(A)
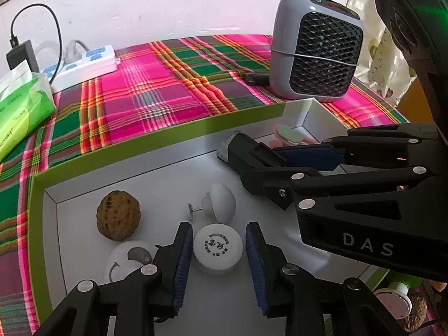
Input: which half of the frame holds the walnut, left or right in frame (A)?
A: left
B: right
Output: A
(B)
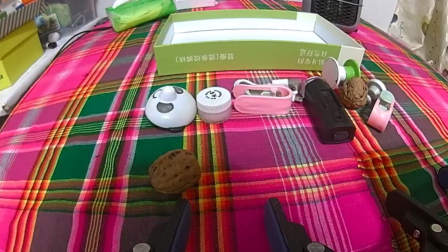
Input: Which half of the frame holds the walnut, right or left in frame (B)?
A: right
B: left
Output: A
